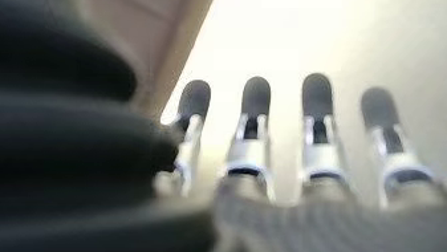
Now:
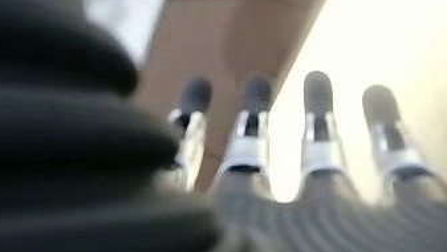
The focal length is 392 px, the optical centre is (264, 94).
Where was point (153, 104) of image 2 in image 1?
out of view
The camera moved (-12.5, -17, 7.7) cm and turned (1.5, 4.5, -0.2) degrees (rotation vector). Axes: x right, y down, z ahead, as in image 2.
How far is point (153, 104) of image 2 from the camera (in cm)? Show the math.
Match in image 1: out of view, so can't triangulate
Depth ≈ 49.6 cm
